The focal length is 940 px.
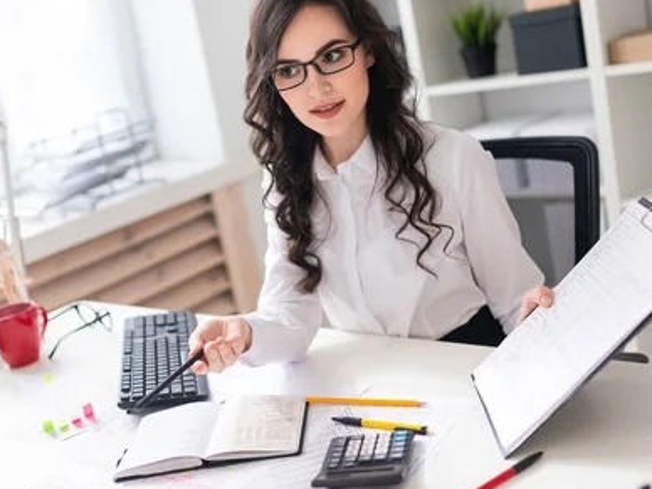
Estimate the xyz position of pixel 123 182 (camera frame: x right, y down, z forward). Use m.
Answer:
(-0.63, -0.19, 2.89)

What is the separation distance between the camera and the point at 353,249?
64.2 inches

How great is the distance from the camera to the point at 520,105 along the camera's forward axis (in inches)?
113

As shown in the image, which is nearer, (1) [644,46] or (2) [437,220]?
(2) [437,220]

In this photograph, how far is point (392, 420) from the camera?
121cm

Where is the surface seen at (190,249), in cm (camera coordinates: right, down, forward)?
(-44, 2, 301)

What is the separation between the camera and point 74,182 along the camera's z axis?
9.05ft

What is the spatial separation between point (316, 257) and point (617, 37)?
119cm

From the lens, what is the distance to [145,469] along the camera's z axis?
46.3 inches

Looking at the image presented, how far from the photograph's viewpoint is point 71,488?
1189 mm

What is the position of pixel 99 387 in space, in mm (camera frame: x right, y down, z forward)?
(-376, 238, 1538)

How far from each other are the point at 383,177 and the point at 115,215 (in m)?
1.29

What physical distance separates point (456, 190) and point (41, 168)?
1.70m

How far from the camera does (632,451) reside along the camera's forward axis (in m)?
1.04

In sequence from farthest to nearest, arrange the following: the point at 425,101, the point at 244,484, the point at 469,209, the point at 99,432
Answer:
the point at 425,101, the point at 469,209, the point at 99,432, the point at 244,484

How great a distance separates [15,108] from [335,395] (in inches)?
76.8

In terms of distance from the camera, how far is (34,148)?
2909 mm

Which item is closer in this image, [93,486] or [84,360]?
[93,486]

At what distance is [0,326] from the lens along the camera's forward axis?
1678 mm

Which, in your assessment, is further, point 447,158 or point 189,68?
point 189,68

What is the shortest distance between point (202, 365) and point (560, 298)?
52 centimetres

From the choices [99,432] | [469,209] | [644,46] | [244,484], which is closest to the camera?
[244,484]

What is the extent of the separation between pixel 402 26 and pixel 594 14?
0.58 meters
